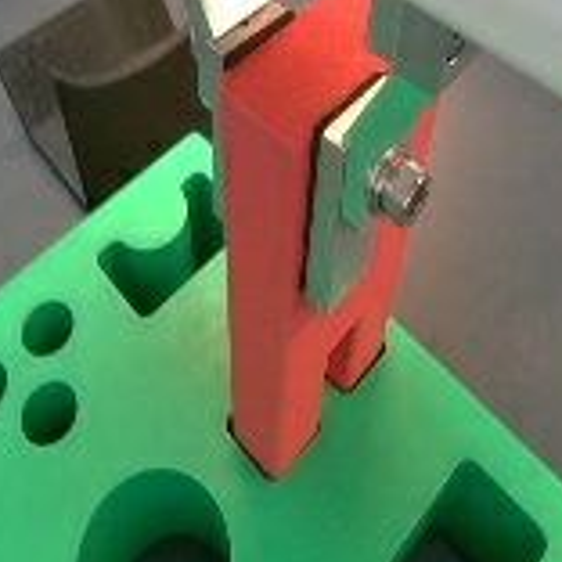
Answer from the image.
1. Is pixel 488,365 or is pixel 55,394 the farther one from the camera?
pixel 488,365
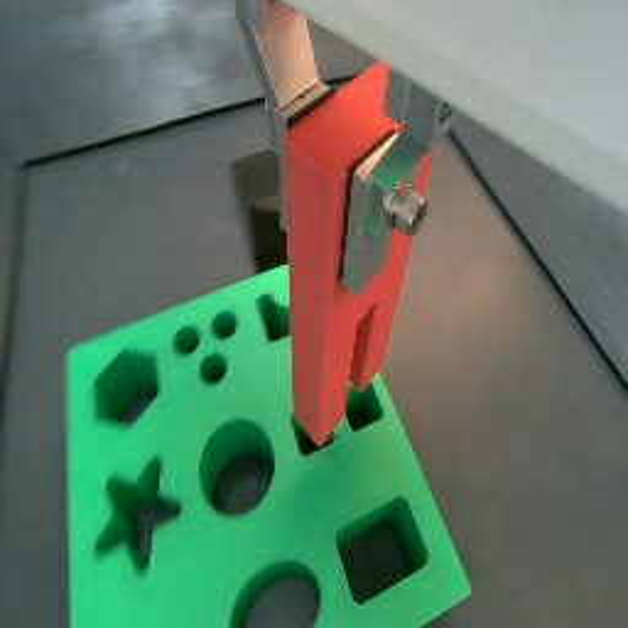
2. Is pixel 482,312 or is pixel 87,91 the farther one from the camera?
pixel 87,91
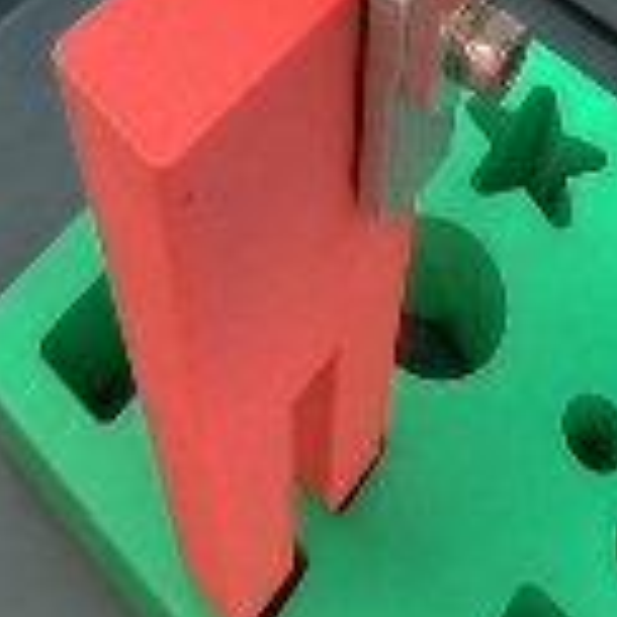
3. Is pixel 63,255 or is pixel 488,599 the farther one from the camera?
pixel 63,255
